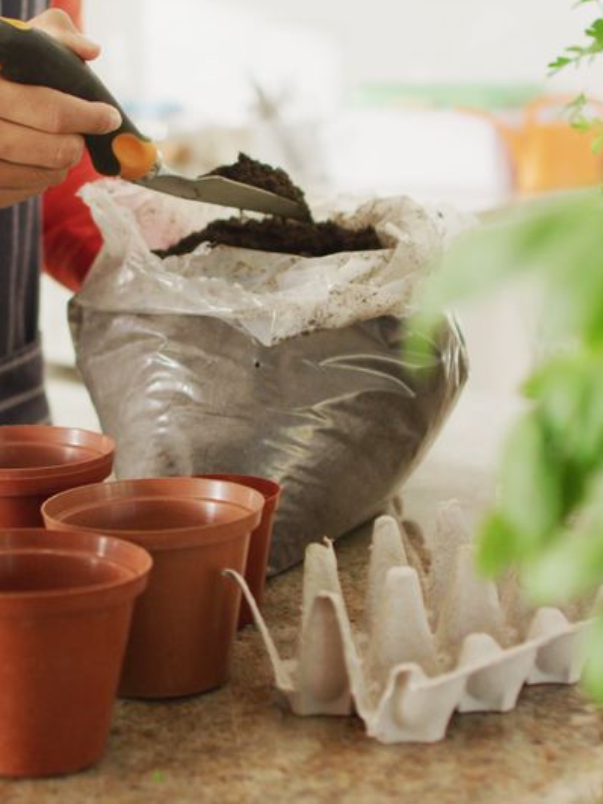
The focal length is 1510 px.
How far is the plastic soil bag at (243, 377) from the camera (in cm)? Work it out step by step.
Endpoints: (76, 367), (469, 367)
Real span ≈ 26.3 cm
Apparent span = 469 − 76 = 393 px
Distance from the camera = focal length × real span ÷ apparent span = 1510 × 26.3 ÷ 393 = 101.1 cm
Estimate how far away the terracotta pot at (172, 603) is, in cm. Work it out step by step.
Endpoints: (41, 511), (263, 511)
Real span ≈ 11.1 cm
Apparent span = 263 − 41 = 222 px
Distance from the camera = focal length × real span ÷ apparent span = 1510 × 11.1 ÷ 222 = 75.5 cm
